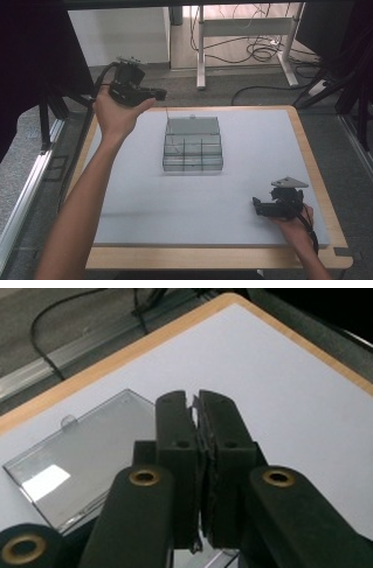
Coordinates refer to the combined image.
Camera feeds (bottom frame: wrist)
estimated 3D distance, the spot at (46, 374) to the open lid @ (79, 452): 0.999 m
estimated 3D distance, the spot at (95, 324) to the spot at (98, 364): 1.055 m
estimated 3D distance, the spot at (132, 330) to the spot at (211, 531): 1.500 m
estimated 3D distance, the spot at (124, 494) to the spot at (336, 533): 0.039 m
